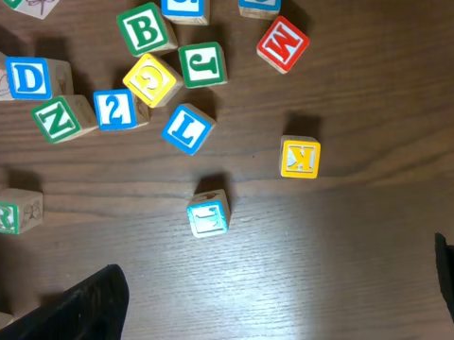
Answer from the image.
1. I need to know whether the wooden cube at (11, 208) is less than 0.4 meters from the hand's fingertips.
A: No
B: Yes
B
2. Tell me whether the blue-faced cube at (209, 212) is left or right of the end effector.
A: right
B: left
B
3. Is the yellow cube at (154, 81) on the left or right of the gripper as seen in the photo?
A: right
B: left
B
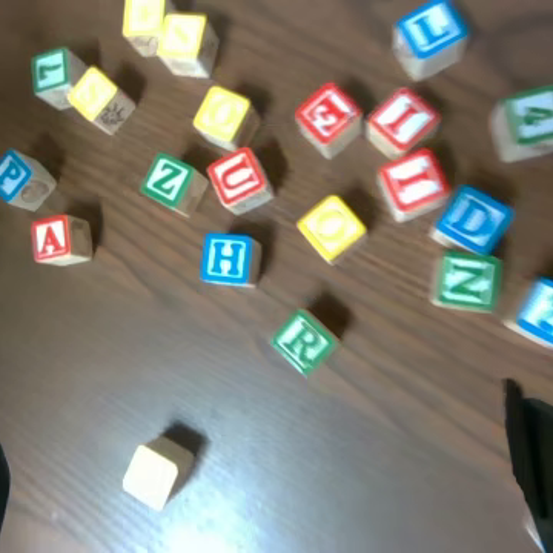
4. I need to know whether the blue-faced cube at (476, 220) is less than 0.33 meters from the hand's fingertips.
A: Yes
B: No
A
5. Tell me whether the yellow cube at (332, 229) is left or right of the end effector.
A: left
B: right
B
